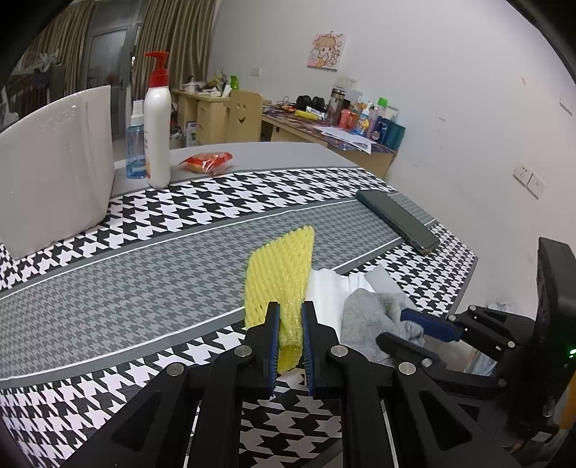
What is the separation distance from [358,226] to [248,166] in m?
0.217

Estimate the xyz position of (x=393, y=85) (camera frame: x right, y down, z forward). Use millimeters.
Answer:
(556, -885, 841)

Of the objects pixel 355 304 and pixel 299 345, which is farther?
pixel 355 304

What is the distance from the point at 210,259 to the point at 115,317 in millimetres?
105

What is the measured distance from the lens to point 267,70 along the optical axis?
59.51 inches

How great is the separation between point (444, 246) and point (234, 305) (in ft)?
1.181

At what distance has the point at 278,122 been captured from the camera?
0.823 m

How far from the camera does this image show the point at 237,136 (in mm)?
1084

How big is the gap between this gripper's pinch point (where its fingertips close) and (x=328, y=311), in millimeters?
61

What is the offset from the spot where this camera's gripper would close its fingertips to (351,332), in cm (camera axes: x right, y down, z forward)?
(4.9, 2.9, 3.0)

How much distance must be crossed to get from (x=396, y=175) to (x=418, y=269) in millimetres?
984

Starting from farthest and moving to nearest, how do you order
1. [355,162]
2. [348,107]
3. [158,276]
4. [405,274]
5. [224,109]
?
[224,109] → [348,107] → [355,162] → [405,274] → [158,276]

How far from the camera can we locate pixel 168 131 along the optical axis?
8.94 inches

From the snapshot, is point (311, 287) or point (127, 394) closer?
point (127, 394)

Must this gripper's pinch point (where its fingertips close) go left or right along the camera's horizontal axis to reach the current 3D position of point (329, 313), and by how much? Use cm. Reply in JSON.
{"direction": "right", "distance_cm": 3.3}

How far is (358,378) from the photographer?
0.061 metres

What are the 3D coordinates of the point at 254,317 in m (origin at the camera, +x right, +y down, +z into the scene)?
(-0.020, 0.038, 0.122)

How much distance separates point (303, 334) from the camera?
0.093 meters

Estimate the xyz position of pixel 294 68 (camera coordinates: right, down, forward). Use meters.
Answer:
(0.036, -1.411, 1.290)

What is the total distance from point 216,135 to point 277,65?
830 millimetres

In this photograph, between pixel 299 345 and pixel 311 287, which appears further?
pixel 311 287

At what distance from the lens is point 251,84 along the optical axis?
175.1 centimetres

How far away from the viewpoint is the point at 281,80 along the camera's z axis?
1438 millimetres

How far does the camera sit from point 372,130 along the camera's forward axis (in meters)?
0.971

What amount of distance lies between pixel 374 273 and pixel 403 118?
43.29 inches

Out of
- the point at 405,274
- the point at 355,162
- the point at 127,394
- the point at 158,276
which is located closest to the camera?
the point at 127,394

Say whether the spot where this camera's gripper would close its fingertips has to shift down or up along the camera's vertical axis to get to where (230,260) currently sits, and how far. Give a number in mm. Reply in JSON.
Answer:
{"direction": "up", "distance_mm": 26}
